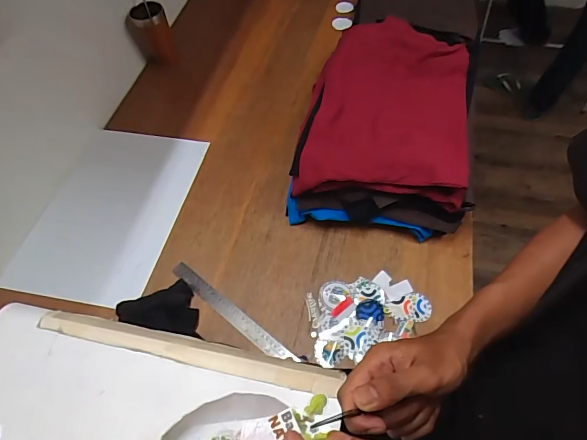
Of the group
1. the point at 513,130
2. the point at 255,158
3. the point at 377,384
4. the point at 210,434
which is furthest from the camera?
the point at 513,130

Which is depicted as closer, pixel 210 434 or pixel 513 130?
pixel 210 434

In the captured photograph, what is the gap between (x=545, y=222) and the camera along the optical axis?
5.424 feet

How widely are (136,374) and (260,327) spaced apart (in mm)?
234

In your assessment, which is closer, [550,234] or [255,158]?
[550,234]

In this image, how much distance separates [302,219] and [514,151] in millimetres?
1518

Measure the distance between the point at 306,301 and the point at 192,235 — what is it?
27.4 centimetres

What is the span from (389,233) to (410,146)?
0.179 metres

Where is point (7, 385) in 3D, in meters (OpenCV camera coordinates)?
(-0.362, 0.210, 0.548)

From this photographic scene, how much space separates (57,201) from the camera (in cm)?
97.3

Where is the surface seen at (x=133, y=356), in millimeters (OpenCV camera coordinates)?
(-209, 180, 551)

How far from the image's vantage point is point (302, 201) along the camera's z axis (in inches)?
30.04

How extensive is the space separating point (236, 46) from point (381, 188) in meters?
0.724

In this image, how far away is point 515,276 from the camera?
387mm

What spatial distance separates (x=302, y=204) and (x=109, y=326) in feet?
1.235

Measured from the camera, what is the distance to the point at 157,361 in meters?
0.545

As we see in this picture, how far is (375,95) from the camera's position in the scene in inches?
33.20

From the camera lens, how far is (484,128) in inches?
75.35

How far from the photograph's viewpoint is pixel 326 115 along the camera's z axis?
809mm

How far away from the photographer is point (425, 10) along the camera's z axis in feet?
4.509

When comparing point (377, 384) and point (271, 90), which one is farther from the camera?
point (271, 90)

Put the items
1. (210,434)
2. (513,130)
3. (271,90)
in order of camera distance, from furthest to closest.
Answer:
1. (513,130)
2. (271,90)
3. (210,434)

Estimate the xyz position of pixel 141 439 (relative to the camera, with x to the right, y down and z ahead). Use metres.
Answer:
(-0.180, 0.265, 0.504)
